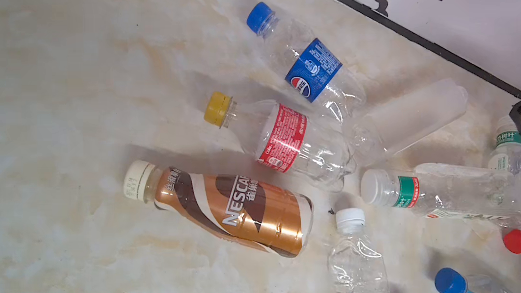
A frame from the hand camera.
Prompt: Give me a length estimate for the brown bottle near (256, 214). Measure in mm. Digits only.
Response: 161

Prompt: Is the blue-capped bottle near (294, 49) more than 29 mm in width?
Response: yes

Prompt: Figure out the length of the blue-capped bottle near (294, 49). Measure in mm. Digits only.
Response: 154

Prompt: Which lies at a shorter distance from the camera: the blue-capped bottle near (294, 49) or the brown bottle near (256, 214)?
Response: brown bottle

